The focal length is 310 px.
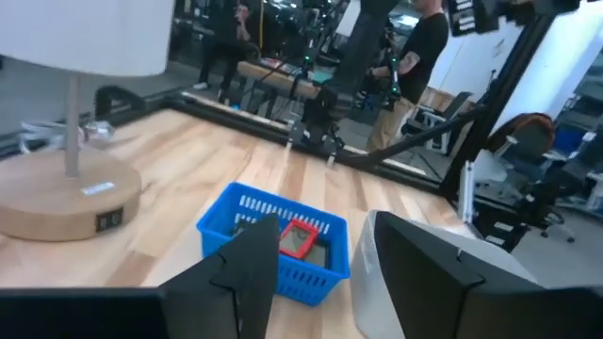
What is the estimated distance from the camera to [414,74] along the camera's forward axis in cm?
211.9

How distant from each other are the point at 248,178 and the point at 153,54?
292 millimetres

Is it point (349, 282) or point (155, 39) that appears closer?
point (155, 39)

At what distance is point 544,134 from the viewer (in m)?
3.774

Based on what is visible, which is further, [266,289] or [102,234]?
[102,234]

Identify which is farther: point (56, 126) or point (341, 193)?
point (341, 193)

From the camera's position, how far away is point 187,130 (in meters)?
0.655

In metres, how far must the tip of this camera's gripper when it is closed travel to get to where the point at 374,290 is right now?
0.214

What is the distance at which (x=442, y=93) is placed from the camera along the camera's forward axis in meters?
5.365

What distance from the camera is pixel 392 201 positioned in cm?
64.9

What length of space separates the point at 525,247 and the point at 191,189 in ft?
11.385

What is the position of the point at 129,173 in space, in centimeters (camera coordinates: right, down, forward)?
(-21.7, 0.1, 37.7)

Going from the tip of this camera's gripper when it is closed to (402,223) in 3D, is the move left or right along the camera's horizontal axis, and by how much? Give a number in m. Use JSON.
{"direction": "right", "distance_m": 0.020}

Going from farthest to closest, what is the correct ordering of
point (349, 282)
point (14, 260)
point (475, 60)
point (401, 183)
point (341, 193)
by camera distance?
point (475, 60)
point (401, 183)
point (341, 193)
point (349, 282)
point (14, 260)

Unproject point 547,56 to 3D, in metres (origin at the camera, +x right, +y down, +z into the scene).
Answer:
(3.202, -1.533, 3.963)

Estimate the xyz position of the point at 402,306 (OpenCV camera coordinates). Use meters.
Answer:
(0.028, 0.037, 0.085)

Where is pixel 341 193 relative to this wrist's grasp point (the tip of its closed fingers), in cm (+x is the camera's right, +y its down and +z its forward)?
(6.5, 2.2, 50.0)

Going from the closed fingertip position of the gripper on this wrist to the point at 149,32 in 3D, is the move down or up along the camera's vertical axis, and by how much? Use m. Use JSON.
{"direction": "up", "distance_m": 0.140}

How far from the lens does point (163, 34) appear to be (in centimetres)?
28.3

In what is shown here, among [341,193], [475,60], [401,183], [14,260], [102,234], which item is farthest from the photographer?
[475,60]

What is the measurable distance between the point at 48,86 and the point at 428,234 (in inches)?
146.25

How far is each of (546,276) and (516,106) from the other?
100.80 inches

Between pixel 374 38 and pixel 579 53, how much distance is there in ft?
15.791

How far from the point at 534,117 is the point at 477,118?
13.345 feet

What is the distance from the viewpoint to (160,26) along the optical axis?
27.5 cm

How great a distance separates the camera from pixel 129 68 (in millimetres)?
255

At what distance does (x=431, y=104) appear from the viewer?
543.5cm
